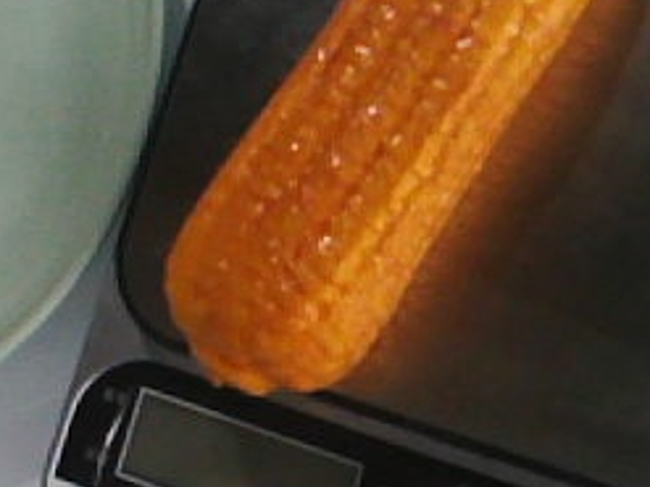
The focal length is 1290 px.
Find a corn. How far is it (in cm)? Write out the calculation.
Position in the image: (303, 240)
Edges: (329, 18), (500, 132)
Span in pixels = √((500 - 329)² + (132 - 18)²) = 206 px
Physical span ≈ 3.9 cm
Distance from the camera = focal length · physical span / span in pixels = 1290 · 3.9 / 206 = 24.4 cm
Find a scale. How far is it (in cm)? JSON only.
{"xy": [580, 359], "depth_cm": 26.0}
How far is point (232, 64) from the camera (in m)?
0.291
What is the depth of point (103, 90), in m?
0.329
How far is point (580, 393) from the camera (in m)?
0.259
